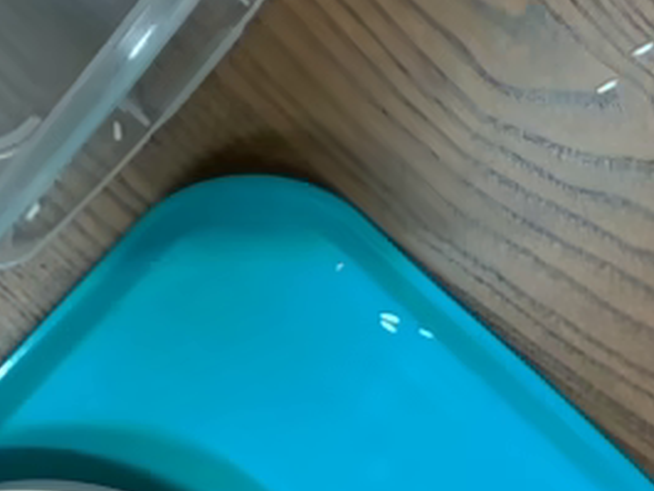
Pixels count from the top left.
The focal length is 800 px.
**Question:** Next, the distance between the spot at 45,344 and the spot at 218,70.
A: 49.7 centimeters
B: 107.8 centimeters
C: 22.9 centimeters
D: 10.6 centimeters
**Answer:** D

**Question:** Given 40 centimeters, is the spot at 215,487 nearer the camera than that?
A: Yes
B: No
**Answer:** A

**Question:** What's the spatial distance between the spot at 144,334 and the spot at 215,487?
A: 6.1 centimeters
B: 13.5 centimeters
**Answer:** A

